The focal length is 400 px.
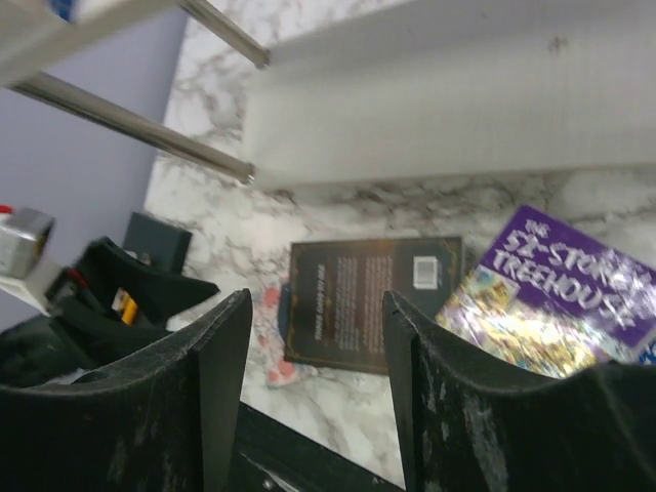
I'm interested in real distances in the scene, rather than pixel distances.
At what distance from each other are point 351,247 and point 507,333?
193 mm

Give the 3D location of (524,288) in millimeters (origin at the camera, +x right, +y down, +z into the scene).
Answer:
(157, 32, 326)

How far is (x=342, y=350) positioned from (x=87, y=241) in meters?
0.554

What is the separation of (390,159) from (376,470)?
339 millimetres

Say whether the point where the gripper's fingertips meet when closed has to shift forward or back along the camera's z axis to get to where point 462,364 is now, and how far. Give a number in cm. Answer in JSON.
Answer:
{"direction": "back", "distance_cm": 6.9}

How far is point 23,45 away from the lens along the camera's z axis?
0.226 meters

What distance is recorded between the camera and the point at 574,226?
371 mm

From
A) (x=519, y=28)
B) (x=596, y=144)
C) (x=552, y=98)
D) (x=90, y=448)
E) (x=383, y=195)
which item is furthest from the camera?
(x=383, y=195)

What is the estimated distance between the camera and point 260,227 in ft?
1.928

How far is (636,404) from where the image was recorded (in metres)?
0.032

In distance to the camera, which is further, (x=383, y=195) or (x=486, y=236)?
(x=383, y=195)

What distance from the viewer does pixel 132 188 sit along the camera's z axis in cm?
78.2

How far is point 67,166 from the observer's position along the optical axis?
0.681 meters

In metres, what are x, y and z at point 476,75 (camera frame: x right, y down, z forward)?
(0.137, -0.164, 0.376)

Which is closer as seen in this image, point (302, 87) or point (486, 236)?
point (486, 236)

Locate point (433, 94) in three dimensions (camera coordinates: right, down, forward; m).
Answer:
(0.101, -0.153, 0.398)

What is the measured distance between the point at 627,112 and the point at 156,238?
652 mm

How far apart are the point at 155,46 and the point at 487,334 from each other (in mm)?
788

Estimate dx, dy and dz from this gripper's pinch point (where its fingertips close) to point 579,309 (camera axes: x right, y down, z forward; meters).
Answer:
(0.190, 0.025, 0.146)

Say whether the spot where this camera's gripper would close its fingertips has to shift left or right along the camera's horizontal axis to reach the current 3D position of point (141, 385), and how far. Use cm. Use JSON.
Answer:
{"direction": "left", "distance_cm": 2.6}

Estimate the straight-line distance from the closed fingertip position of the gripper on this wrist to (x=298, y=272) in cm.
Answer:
34.2

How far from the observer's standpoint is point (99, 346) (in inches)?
11.36

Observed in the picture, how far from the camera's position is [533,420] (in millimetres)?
43

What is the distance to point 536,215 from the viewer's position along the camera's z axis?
0.335 meters

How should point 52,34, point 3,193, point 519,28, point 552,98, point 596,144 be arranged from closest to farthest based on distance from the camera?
point 52,34 → point 596,144 → point 552,98 → point 519,28 → point 3,193

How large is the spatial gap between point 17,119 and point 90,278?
1.467 feet
